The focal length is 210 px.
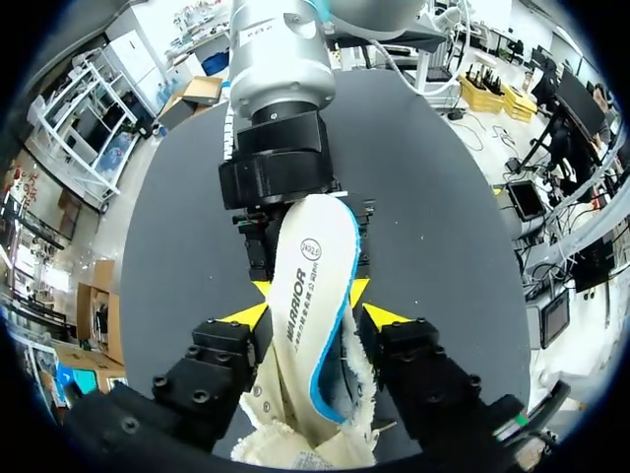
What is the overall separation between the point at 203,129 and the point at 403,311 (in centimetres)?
52.7

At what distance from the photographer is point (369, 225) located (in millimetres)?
238

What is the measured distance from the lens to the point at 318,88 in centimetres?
13.5

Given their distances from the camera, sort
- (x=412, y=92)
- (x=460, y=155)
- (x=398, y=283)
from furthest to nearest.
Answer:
1. (x=412, y=92)
2. (x=460, y=155)
3. (x=398, y=283)

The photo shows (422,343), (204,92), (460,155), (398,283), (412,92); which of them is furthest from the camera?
(204,92)

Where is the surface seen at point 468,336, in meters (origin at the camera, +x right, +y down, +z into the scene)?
(0.170, 0.119, 0.166)

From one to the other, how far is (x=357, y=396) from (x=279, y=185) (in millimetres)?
130

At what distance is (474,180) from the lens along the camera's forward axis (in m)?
0.236

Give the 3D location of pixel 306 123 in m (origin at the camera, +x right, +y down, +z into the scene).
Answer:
(-0.007, -0.077, 0.135)

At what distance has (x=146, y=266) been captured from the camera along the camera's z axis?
0.276m

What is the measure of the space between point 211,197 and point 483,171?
157.5 cm

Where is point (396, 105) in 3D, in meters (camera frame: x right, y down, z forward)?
(0.148, -0.234, 0.318)

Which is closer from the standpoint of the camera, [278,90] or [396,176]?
[278,90]

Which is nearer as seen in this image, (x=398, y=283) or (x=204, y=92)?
(x=398, y=283)

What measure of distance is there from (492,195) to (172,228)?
0.511 metres

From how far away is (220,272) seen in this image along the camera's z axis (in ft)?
0.808

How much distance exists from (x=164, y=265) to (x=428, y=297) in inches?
14.74

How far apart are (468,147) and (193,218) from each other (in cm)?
169.2

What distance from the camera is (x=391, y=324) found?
0.083m

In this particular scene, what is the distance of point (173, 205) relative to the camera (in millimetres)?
314

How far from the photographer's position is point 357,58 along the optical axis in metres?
0.880

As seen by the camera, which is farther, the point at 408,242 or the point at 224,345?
the point at 408,242

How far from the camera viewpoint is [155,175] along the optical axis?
1.226 ft
